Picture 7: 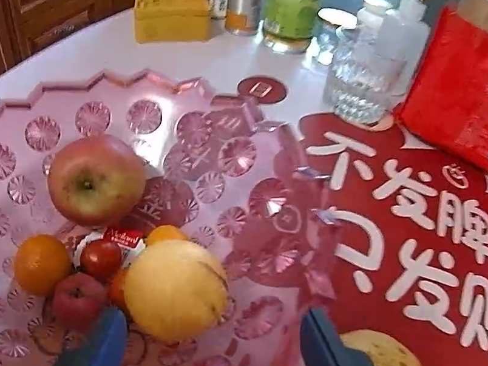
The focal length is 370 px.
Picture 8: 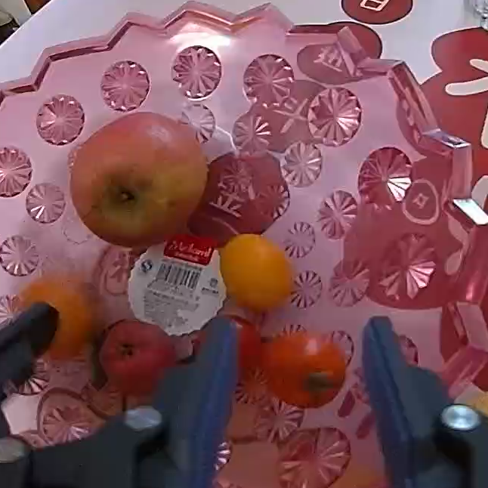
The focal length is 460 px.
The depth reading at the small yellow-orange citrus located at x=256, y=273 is 19.8 cm.
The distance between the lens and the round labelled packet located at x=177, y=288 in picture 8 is 22.3 cm.
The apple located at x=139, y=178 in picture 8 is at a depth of 19.5 cm.
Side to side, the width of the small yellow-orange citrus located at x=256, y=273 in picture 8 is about 3.1 cm.
